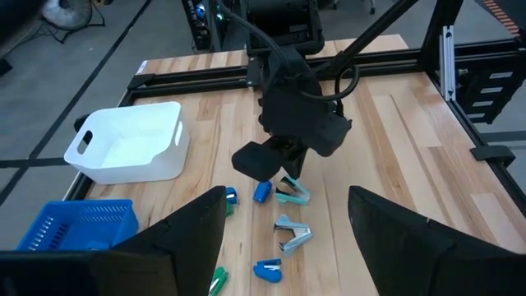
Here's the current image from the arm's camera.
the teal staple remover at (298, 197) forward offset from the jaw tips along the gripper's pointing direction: 28.9 centimeters
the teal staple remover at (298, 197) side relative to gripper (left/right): right
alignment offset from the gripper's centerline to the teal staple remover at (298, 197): right 4.5 centimeters, then down 16.7 centimeters
